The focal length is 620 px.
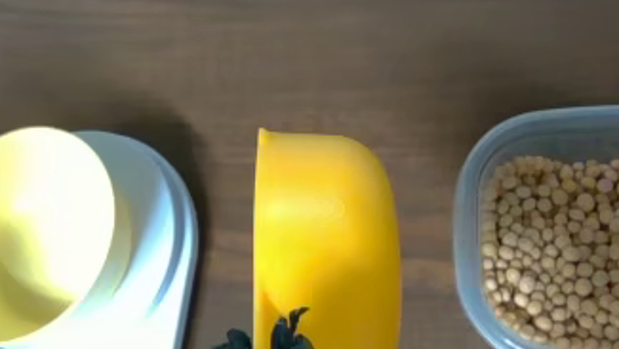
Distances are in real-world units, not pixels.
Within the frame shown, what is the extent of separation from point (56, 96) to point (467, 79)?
0.291 metres

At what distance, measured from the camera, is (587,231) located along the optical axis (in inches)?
11.44

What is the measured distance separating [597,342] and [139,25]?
1.174 ft

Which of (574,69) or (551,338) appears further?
(574,69)

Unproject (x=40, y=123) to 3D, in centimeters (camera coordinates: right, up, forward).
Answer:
(-19.9, 3.8, 43.8)

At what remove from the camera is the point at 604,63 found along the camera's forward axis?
0.377 metres

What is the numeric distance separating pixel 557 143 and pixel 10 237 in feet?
1.001

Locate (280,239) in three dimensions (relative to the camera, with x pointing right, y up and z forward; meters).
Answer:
(-0.005, -0.012, 0.112)

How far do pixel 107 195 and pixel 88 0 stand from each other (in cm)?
23.5

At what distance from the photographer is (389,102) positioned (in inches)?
15.47

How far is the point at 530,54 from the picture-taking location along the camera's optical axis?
0.388m

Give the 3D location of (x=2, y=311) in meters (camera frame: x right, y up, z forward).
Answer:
(-0.172, -0.077, 0.330)

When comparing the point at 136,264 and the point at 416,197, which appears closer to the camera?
the point at 136,264

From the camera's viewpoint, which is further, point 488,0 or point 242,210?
point 488,0

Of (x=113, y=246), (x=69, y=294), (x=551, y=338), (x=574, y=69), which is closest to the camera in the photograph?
(x=551, y=338)

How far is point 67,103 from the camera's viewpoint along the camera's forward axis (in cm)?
44.1

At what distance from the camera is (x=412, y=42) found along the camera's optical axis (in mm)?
406

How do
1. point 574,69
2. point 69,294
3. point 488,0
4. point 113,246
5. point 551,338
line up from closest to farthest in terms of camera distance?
point 551,338, point 113,246, point 69,294, point 574,69, point 488,0

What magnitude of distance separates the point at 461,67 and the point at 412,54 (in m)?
0.032

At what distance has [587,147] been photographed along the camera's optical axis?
30.2cm

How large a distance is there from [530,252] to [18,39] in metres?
0.407

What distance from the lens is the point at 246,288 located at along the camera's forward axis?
364 mm

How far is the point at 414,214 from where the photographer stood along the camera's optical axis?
36.3 centimetres
